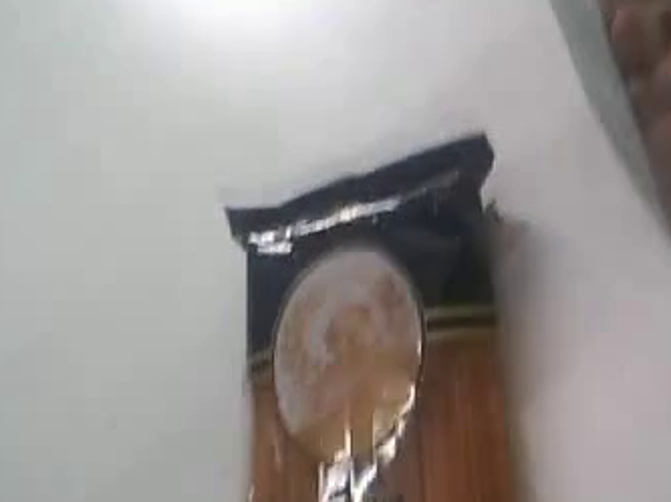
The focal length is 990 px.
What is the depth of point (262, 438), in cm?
30.9
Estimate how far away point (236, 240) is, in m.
0.35
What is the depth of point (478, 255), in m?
0.32
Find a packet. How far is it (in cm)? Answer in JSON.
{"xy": [379, 428], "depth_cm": 29.3}
